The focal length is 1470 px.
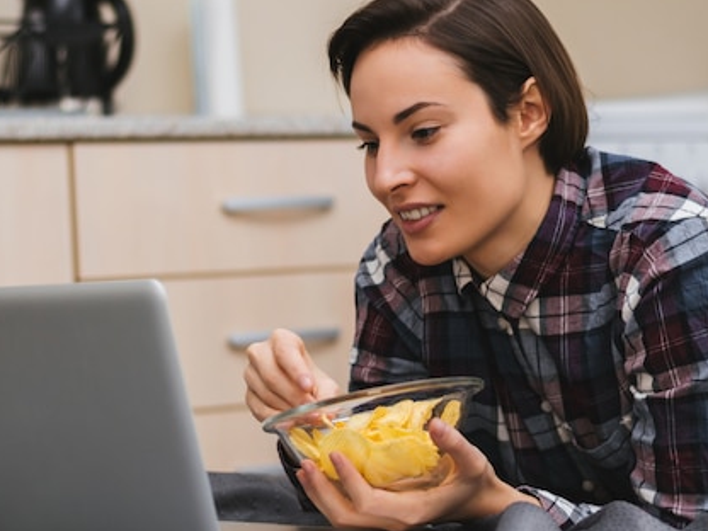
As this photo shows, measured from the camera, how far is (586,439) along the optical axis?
1505mm

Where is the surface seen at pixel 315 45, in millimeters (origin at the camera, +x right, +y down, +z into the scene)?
(-89, -511, 3411)

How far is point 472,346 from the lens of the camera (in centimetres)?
156

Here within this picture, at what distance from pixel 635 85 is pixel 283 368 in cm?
205

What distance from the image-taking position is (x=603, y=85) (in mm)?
3327

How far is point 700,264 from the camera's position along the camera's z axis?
1.36m

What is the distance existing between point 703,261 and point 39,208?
153 cm

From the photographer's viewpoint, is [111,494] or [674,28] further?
[674,28]

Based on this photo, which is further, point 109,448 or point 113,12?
point 113,12

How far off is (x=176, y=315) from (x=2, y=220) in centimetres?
35

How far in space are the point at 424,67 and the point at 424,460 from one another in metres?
0.42

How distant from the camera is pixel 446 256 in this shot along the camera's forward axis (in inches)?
56.1

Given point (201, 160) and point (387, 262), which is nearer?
point (387, 262)

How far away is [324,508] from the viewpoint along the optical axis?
1.18 m

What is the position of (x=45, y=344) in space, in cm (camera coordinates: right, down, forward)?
(-21, 5, 102)

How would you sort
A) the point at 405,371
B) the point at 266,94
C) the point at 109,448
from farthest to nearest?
the point at 266,94
the point at 405,371
the point at 109,448

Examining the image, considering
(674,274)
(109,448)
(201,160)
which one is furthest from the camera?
(201,160)

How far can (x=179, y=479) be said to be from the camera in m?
1.00

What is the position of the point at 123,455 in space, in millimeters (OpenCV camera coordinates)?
(-159, 131, 1018)

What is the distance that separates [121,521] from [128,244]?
5.42 feet

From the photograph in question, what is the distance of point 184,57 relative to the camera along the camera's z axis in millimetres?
3282

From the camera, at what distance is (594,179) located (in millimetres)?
1518

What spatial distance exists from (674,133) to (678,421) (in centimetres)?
173
